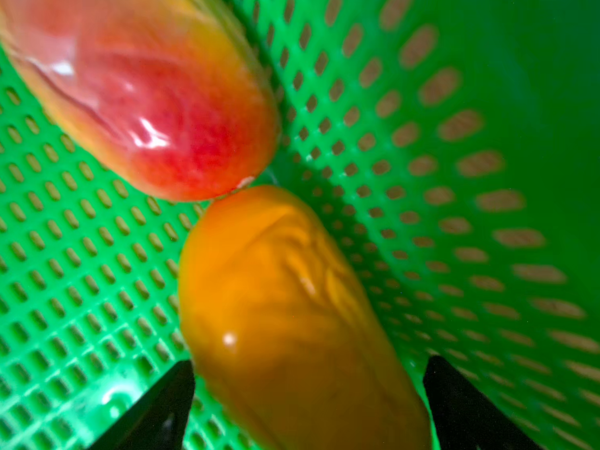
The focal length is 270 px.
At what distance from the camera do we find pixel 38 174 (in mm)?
118

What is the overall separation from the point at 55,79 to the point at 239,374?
91 millimetres

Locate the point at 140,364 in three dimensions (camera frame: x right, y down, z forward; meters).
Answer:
(-0.075, 0.062, 0.128)

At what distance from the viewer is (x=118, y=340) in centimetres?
12.7

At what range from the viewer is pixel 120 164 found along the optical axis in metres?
0.09

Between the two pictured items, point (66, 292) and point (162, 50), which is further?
point (66, 292)

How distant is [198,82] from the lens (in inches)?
3.07

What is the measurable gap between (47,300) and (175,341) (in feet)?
0.19

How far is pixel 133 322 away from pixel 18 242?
5.8 centimetres

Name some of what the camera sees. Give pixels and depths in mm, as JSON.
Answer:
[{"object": "orange mango", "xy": [288, 298], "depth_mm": 83}]

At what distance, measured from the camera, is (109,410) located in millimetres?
125

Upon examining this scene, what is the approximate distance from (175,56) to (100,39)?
1.8cm

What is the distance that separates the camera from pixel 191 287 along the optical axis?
3.59 inches

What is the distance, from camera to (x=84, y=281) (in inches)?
4.86

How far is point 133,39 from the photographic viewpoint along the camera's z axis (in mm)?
71

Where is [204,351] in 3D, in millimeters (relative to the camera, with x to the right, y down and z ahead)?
(-30, 38, 86)

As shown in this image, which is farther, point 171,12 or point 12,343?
point 12,343

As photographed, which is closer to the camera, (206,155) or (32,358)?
(206,155)
